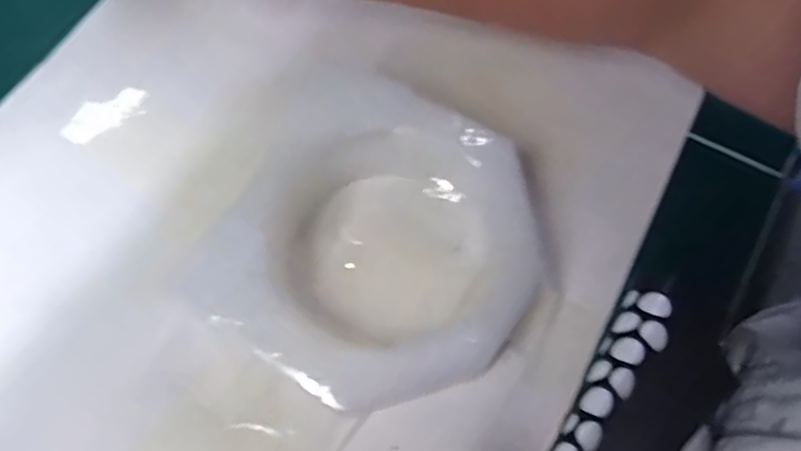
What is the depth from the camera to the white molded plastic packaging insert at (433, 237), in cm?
28.8
